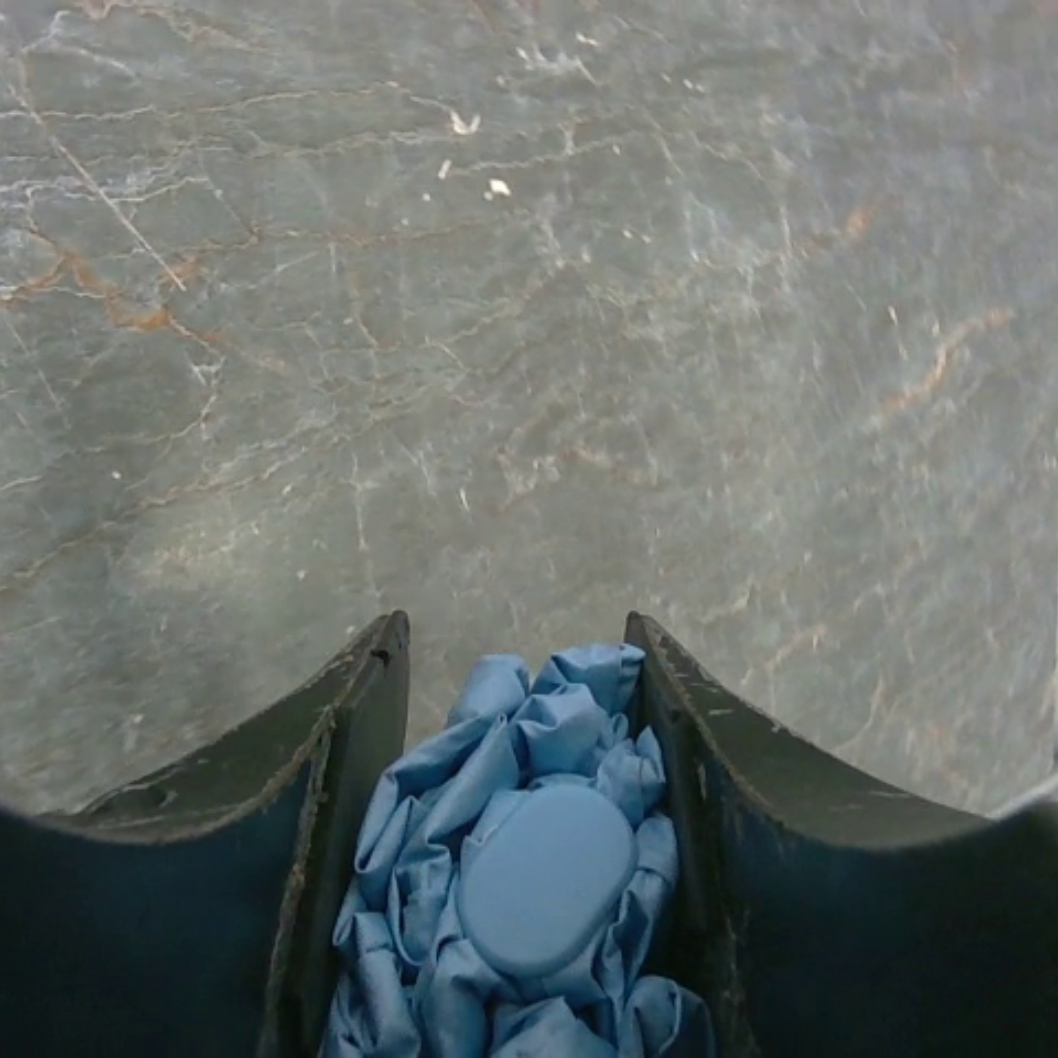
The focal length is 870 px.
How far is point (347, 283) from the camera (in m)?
0.28
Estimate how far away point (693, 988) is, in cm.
9.9
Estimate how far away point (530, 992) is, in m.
0.09
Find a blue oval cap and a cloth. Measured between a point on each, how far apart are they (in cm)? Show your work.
Blue oval cap: pixel (538, 891), depth ≈ 8.8 cm
Cloth: pixel (415, 992), depth ≈ 8.7 cm
Gap across the image ≈ 1.6 cm
Depth gap = 8.8 - 8.7 = 0.1 cm
Distance = sqrt(gap across the image^2 + depth gap^2) = sqrt(1.6^2 + 0.1^2) = 1.6 cm
